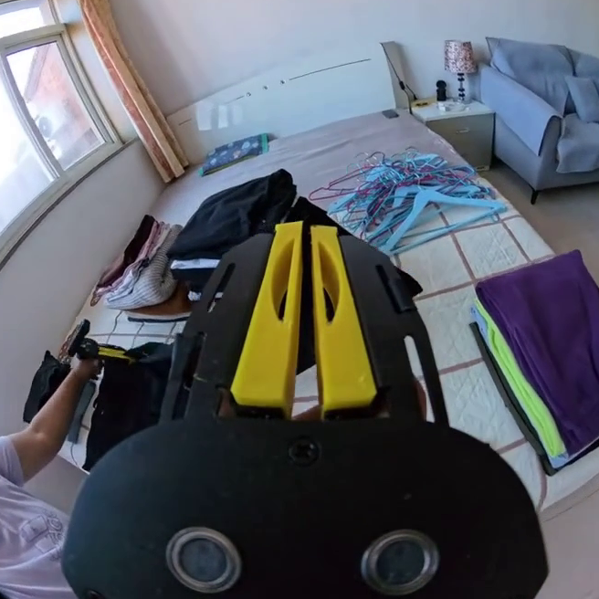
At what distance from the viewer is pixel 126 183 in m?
1.476

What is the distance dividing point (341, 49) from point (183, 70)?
1.248m

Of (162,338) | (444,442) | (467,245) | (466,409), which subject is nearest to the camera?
(444,442)

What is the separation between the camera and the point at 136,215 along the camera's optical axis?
5.200 feet

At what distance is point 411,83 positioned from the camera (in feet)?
4.505

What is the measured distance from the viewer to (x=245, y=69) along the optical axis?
1.399m

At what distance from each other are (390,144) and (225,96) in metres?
1.423

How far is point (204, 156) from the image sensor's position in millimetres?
1913

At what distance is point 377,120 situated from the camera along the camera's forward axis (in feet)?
4.449

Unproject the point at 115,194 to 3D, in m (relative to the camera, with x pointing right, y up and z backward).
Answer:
(-1.276, 0.669, -1.390)

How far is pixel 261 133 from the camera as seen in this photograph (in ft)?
5.690

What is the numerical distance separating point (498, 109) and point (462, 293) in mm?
1651

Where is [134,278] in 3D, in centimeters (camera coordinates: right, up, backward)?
(-49.4, 5.0, -67.6)

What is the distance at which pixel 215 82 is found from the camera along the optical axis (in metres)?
1.469

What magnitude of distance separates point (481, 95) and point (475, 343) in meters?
1.951

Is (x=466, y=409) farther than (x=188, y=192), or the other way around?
(x=188, y=192)

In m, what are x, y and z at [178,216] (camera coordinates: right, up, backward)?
(-0.726, 0.469, -1.369)

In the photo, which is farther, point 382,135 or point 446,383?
point 382,135

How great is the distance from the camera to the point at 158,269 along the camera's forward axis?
27.18 inches

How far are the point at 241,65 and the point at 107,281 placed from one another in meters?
1.823

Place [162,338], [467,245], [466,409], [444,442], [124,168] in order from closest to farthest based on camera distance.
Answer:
[444,442], [466,409], [467,245], [162,338], [124,168]

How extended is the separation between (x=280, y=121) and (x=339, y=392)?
2.147 metres

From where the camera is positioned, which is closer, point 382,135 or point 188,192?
point 382,135
